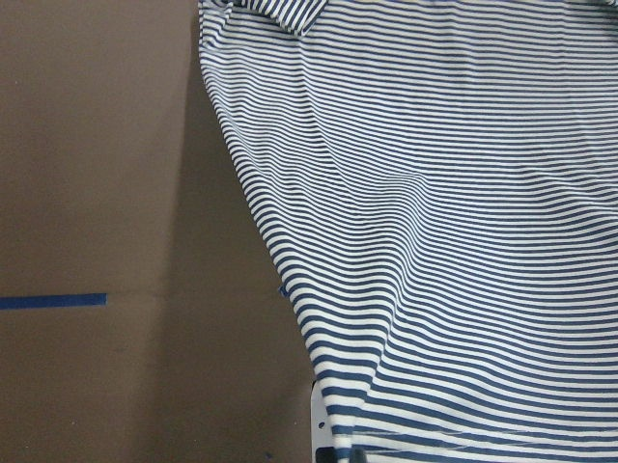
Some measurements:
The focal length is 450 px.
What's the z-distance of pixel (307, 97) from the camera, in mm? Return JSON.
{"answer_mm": 395}
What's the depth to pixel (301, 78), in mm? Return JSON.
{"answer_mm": 397}
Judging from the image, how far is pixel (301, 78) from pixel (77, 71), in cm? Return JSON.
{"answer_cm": 18.5}
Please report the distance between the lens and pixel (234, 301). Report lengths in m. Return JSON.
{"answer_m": 0.394}
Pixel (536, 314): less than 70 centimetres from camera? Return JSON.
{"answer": true}
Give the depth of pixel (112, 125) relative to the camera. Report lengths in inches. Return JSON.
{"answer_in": 14.6}
